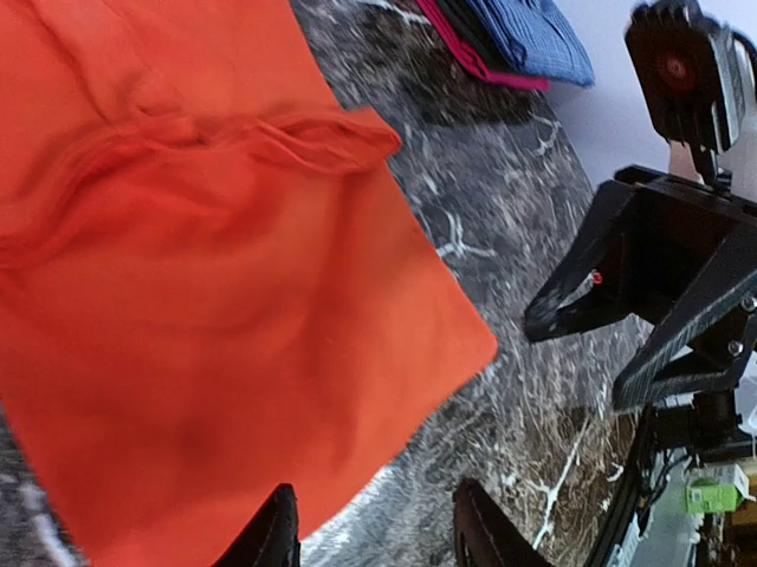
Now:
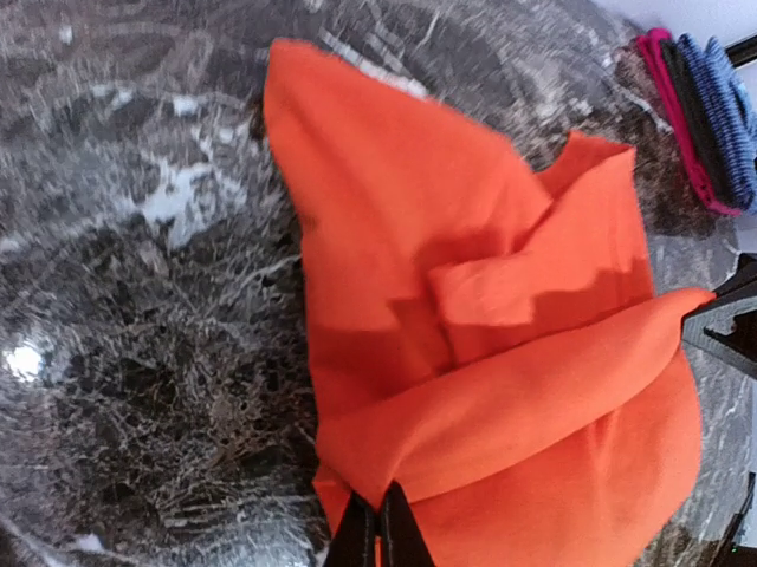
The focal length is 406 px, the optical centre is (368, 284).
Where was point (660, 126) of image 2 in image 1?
[405, 18]
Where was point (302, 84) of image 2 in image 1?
out of view
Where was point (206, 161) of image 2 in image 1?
out of view
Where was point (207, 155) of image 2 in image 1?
out of view
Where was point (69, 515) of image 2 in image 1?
out of view
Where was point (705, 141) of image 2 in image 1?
[461, 18]
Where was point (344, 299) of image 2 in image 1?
out of view
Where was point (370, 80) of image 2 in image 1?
out of view
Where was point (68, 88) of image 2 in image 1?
out of view
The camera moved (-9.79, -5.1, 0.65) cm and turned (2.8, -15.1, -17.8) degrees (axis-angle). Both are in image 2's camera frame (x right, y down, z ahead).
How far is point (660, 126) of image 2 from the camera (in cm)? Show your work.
In image 1: (405, 18)
Lens distortion: too large to triangulate
Depth by eye: about 33.0 cm
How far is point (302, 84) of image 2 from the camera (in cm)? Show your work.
In image 1: out of view, so can't triangulate
Depth by eye: about 12.5 cm
